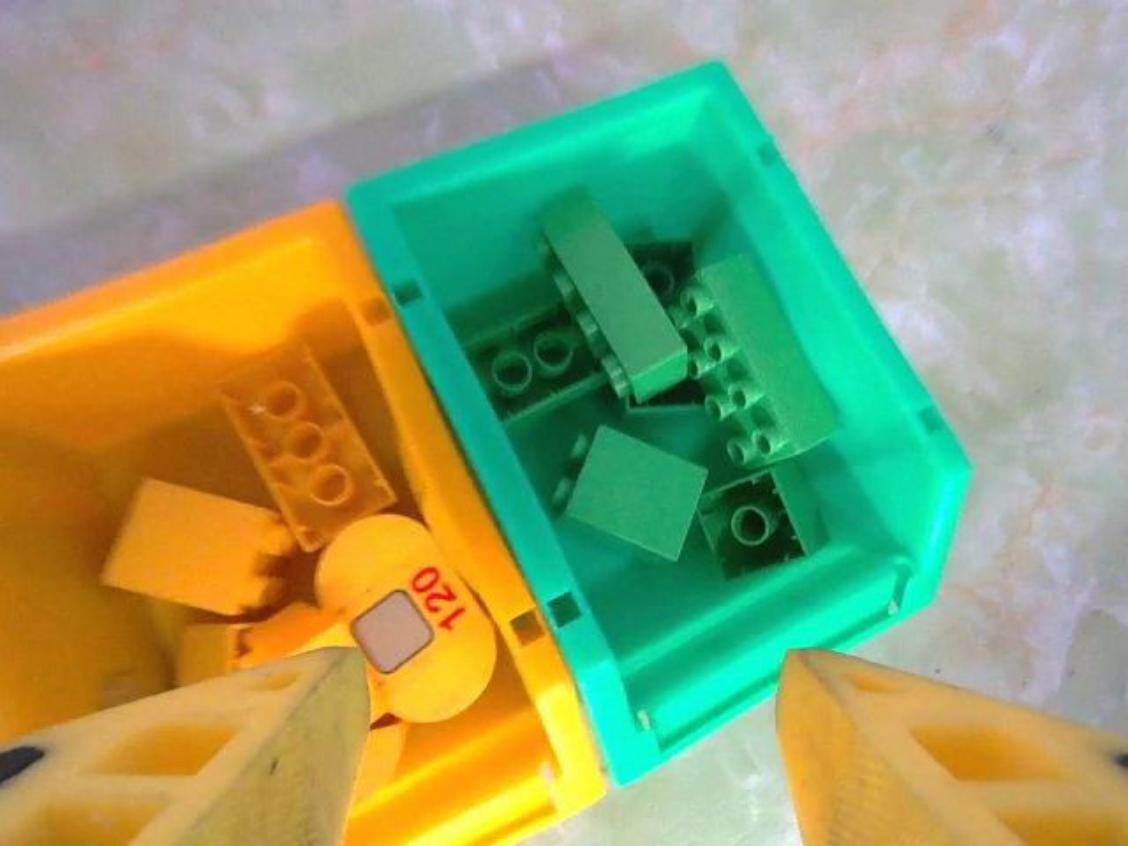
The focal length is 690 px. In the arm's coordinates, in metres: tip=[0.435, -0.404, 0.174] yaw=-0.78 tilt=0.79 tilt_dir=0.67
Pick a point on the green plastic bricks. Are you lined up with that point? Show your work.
Green plastic bricks: pixel (617, 318)
Where the gripper would land if it went straight down: (536, 627)
Error right in the image ~ 0.023 m
Error up in the image ~ 0.089 m
Image right, in the arm's axes = (cos(yaw), sin(yaw)) = (cos(-0.78), sin(-0.78)) = (0.711, -0.703)
Image up, in the arm's axes = (-sin(yaw), cos(yaw)) = (0.703, 0.711)
Move = error right * image right + error up * image up = 0.023 * (0.711, -0.703) + 0.089 * (0.703, 0.711) = (0.079, 0.047) m
Goal = tip + move = (0.435, -0.404) + (0.079, 0.047) = (0.514, -0.357) m
Distance to move = sqrt(0.079**2 + 0.047**2) = 0.092 m
Lined up (within 0.02 m)? 0.092 >= 0.02, so no
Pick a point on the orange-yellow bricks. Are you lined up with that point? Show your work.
Orange-yellow bricks: pixel (300, 441)
Where the gripper would land if it went straight down: (536, 627)
Error right in the image ~ -0.074 m
Error up in the image ~ 0.056 m
Image right, in the arm's axes = (cos(yaw), sin(yaw)) = (cos(-0.78), sin(-0.78)) = (0.711, -0.703)
Image up, in the arm's axes = (-sin(yaw), cos(yaw)) = (0.703, 0.711)
Move = error right * image right + error up * image up = -0.074 * (0.711, -0.703) + 0.056 * (0.703, 0.711) = (-0.013, 0.092) m
Goal = tip + move = (0.435, -0.404) + (-0.013, 0.092) = (0.422, -0.312) m
Distance to move = sqrt((-0.013)**2 + 0.092**2) = 0.093 m
Lined up (within 0.02 m)? 0.093 >= 0.02, so no
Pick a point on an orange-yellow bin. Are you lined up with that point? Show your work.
Orange-yellow bin: pixel (124, 353)
Where the gripper would land if it went straight down: (536, 627)
Error right in the image ~ -0.113 m
Error up in the image ~ 0.069 m
Image right, in the arm's axes = (cos(yaw), sin(yaw)) = (cos(-0.78), sin(-0.78)) = (0.711, -0.703)
Image up, in the arm's axes = (-sin(yaw), cos(yaw)) = (0.703, 0.711)
Move = error right * image right + error up * image up = -0.113 * (0.711, -0.703) + 0.069 * (0.703, 0.711) = (-0.032, 0.128) m
Goal = tip + move = (0.435, -0.404) + (-0.032, 0.128) = (0.403, -0.276) m
Distance to move = sqrt((-0.032)**2 + 0.128**2) = 0.132 m
Lined up (within 0.02 m)? 0.132 >= 0.02, so no
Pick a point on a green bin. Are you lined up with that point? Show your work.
Green bin: pixel (705, 150)
Where the gripper would land if it went straight down: (536, 627)
Error right in the image ~ 0.050 m
Error up in the image ~ 0.145 m
Image right, in the arm's axes = (cos(yaw), sin(yaw)) = (cos(-0.78), sin(-0.78)) = (0.711, -0.703)
Image up, in the arm's axes = (-sin(yaw), cos(yaw)) = (0.703, 0.711)
Move = error right * image right + error up * image up = 0.050 * (0.711, -0.703) + 0.145 * (0.703, 0.711) = (0.137, 0.068) m
Goal = tip + move = (0.435, -0.404) + (0.137, 0.068) = (0.572, -0.336) m
Distance to move = sqrt(0.137**2 + 0.068**2) = 0.153 m
Lined up (within 0.02 m)? 0.153 >= 0.02, so no
